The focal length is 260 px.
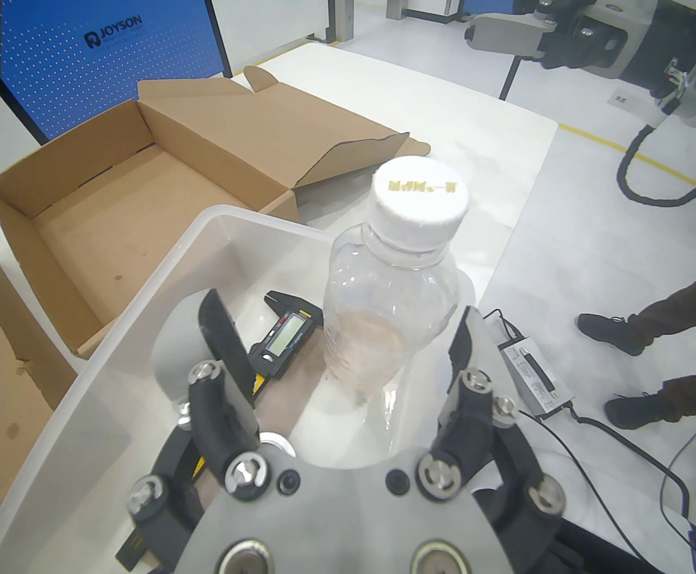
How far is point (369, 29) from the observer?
285.7 cm

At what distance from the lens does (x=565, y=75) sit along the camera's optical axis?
238.1cm

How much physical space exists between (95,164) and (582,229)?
1.91m

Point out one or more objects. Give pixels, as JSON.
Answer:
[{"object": "upright white-capped bottle", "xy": [380, 304]}]

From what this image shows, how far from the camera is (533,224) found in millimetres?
1329

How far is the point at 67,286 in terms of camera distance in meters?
0.25

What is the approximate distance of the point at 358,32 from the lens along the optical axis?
2805mm

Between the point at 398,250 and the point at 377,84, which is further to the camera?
the point at 377,84

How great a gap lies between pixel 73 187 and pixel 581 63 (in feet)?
1.85

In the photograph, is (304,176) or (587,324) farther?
(587,324)

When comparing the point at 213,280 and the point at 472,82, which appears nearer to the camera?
the point at 213,280

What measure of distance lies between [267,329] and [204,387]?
0.17 m

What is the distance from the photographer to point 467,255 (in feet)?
0.98

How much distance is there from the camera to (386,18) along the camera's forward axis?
3.10 metres

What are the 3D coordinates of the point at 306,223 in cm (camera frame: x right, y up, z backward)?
(-4.5, 9.2, -31.8)

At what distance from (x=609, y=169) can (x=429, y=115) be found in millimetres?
2083

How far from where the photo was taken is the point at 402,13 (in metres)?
3.14

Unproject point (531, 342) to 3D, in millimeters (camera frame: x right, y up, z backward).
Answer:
(692, -159, -933)
